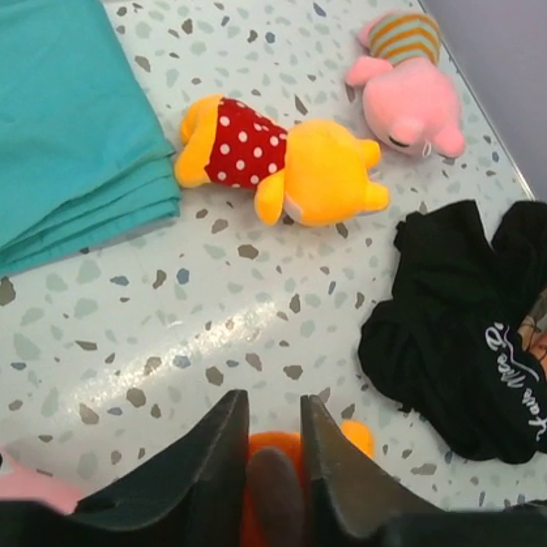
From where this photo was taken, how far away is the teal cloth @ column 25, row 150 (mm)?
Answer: 409
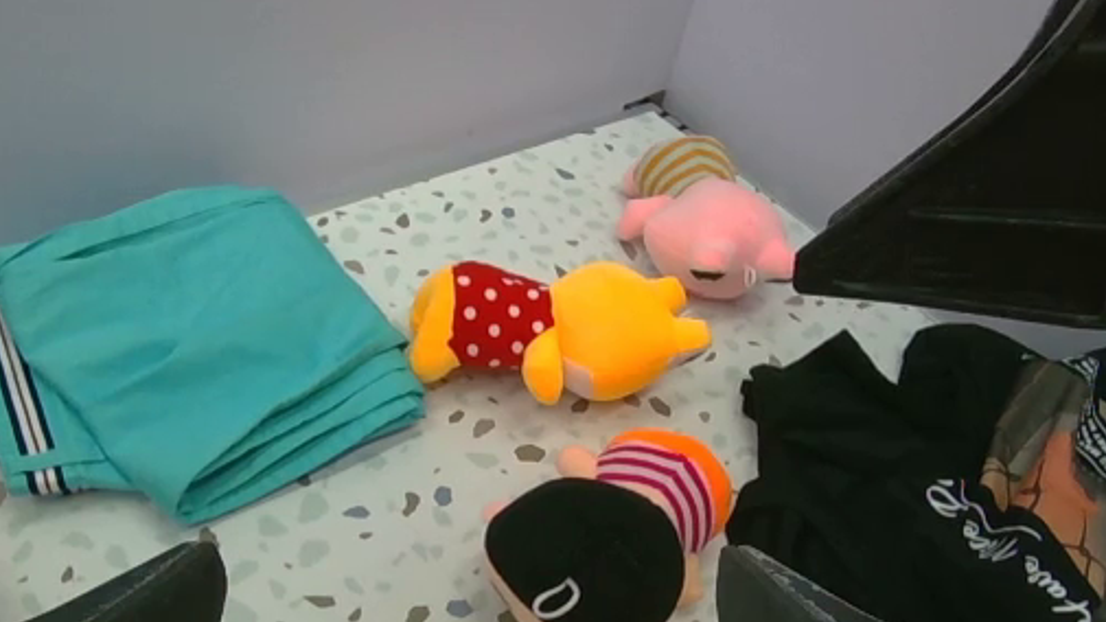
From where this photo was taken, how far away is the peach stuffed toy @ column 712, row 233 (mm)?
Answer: 663
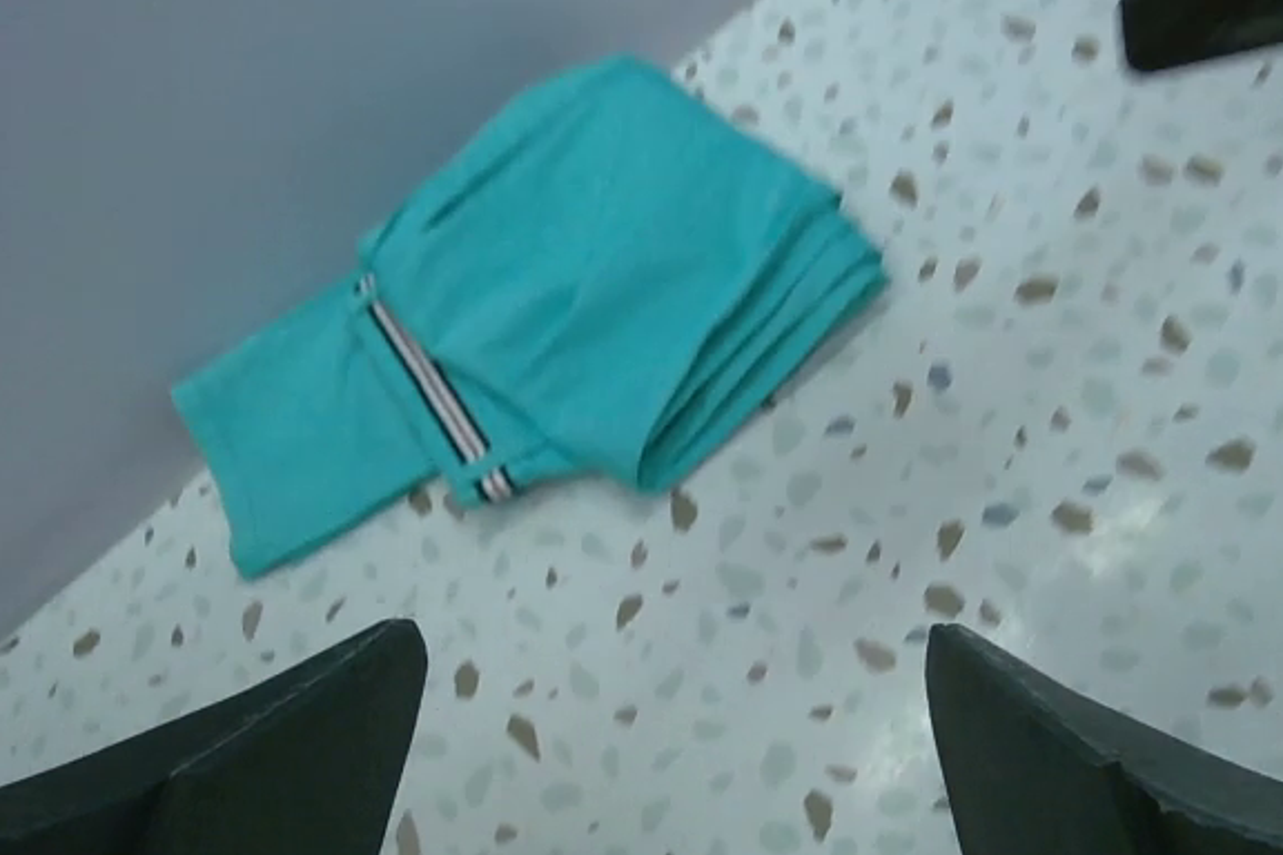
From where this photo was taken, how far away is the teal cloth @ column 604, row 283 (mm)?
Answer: 454
